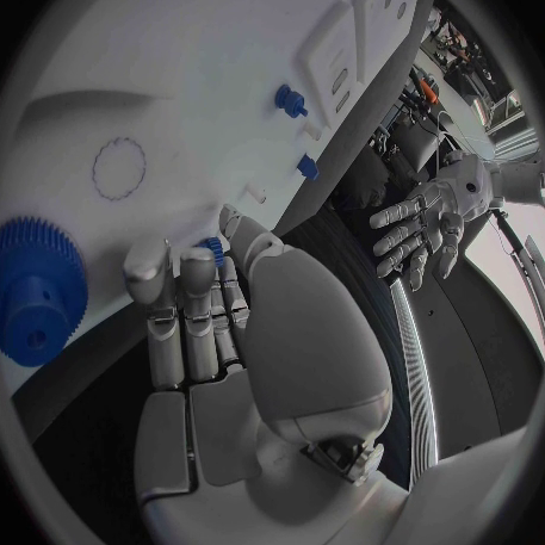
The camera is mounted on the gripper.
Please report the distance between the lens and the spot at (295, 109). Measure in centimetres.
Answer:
About 8.1 centimetres from the camera.
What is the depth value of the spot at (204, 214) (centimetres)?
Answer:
Approximately 11.0 centimetres.
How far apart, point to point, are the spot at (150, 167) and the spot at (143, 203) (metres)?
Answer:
Roughly 0.016 metres.
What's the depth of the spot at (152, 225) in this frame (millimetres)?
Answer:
Roughly 74 millimetres.
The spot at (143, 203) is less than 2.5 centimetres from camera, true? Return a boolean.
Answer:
false
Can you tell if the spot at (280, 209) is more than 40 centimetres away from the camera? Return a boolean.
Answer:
false
